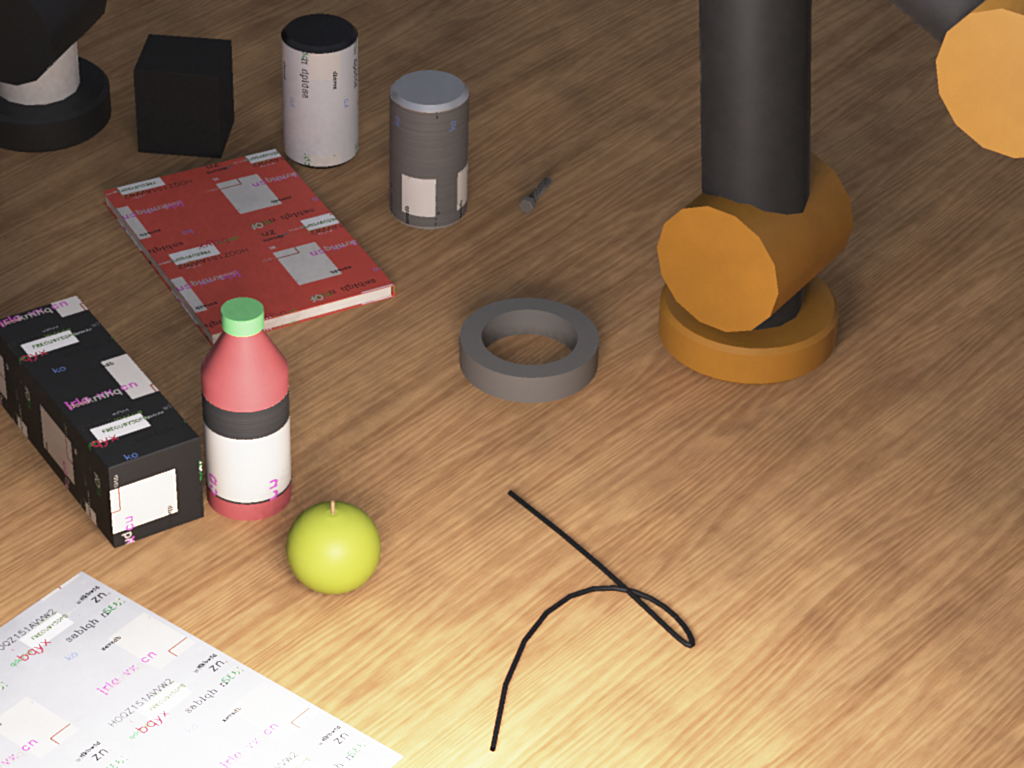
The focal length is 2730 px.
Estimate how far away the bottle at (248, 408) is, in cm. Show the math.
Actual size ≈ 6.2 cm
Edge pixels: (202, 410), (289, 407)
Size in pixels = √((289 − 202)² + (410 − 407)²) = 87 px
Distance = focal length × actual size / size in pixels = 2730 × 6.2 / 87 = 194.6 cm
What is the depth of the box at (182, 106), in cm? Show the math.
Actual size ≈ 10.2 cm
Edge pixels: (179, 154), (188, 37)
Size in pixels = √((188 − 179)² + (154 − 37)²) = 117 px
Distance = focal length × actual size / size in pixels = 2730 × 10.2 / 117 = 238.0 cm
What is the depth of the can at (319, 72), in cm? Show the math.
Actual size ≈ 13.3 cm
Edge pixels: (319, 14), (321, 168)
Size in pixels = √((321 − 319)² + (168 − 14)²) = 154 px
Distance = focal length × actual size / size in pixels = 2730 × 13.3 / 154 = 235.8 cm
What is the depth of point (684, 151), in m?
2.43
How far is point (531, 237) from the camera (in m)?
2.31
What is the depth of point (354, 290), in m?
2.22
